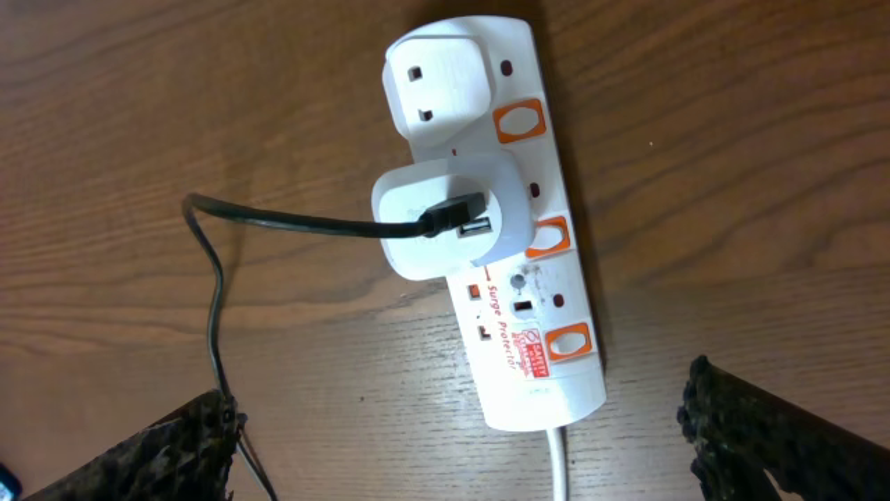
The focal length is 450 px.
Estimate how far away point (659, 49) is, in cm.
20.0
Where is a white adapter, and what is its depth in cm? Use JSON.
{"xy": [462, 71], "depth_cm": 19.6}
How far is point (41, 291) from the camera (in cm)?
36.4
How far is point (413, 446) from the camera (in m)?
0.298
